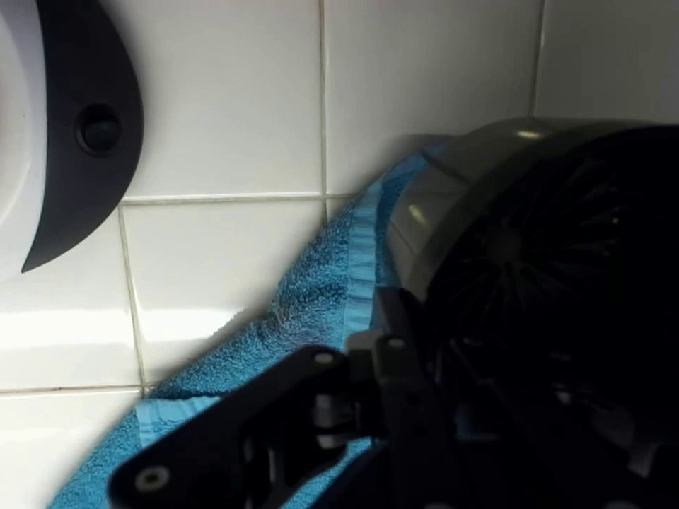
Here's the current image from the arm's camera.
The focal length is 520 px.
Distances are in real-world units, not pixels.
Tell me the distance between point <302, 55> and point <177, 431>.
21.4cm
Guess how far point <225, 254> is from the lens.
29.1cm
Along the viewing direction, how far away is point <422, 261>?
15.4cm
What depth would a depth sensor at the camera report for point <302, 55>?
26.3cm
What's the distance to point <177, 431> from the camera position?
9.6cm
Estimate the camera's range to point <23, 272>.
26.4cm
